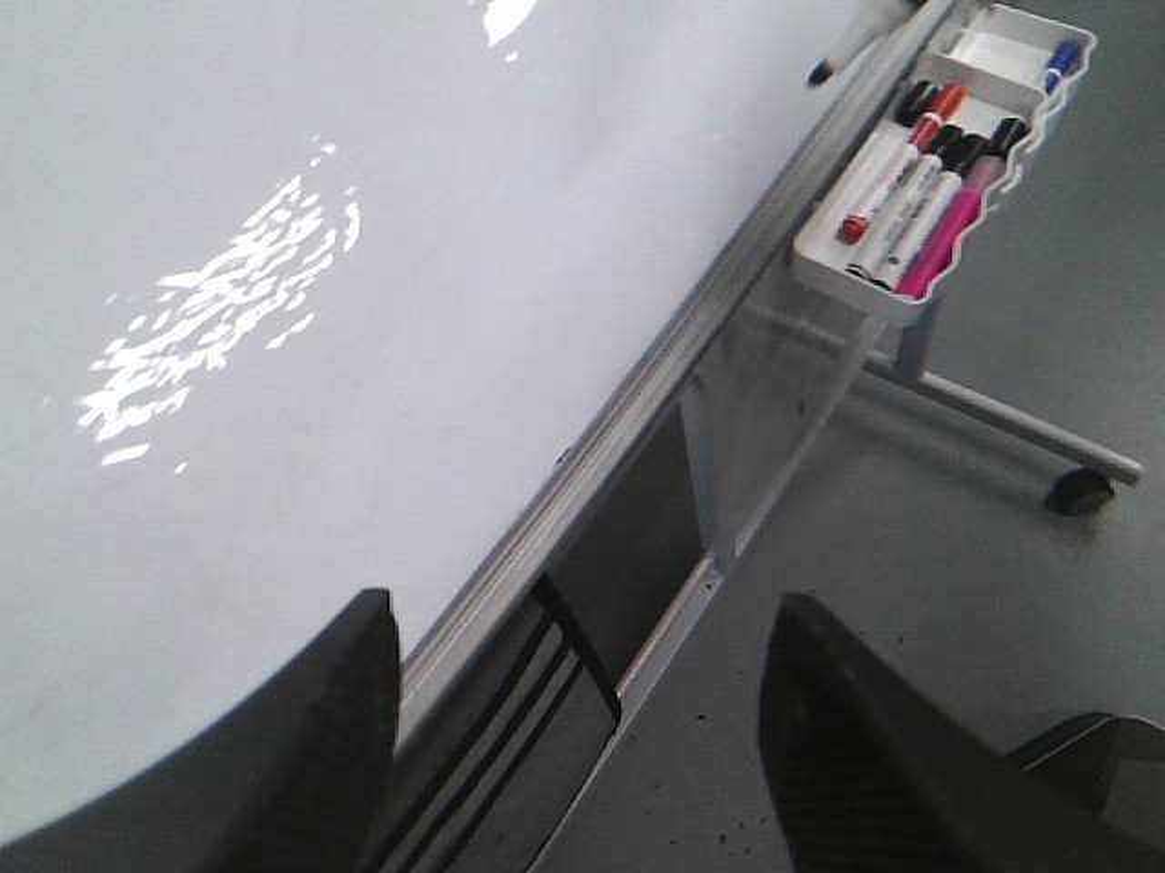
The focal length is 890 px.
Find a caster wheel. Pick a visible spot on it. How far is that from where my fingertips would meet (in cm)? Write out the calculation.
Where the fingertips would meet: at (580, 655), depth ≈ 11.6 cm
Caster wheel: at (1082, 491), depth ≈ 112.6 cm
Ahead = object depth − fingertip depth = 112.6 − 11.6 = 101.0 cm
Right of the fingertips ≈ 62.0 cm
Down from the fingertips ≈ 8.1 cm
Distance = √(ahead² + right² + down²) = √(101.0² + 62.0² + 8.1²) = 118.8 cm
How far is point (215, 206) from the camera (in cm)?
25.8
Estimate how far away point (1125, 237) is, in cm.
135.2
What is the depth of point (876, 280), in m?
0.522
